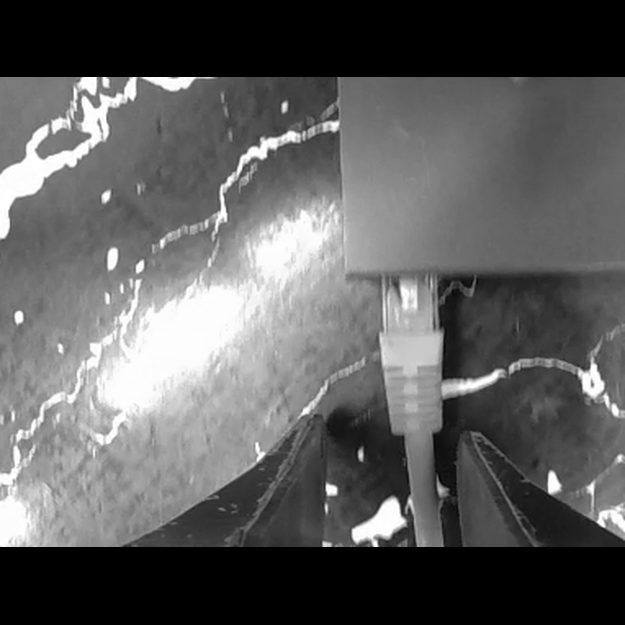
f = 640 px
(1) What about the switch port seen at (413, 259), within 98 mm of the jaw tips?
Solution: Yep
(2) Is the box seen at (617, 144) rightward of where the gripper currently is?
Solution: Yep
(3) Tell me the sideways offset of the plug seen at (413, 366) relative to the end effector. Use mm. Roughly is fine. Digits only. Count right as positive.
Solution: 6
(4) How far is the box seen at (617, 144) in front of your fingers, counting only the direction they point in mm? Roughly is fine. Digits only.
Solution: 26
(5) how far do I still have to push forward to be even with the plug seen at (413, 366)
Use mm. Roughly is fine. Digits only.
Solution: 9
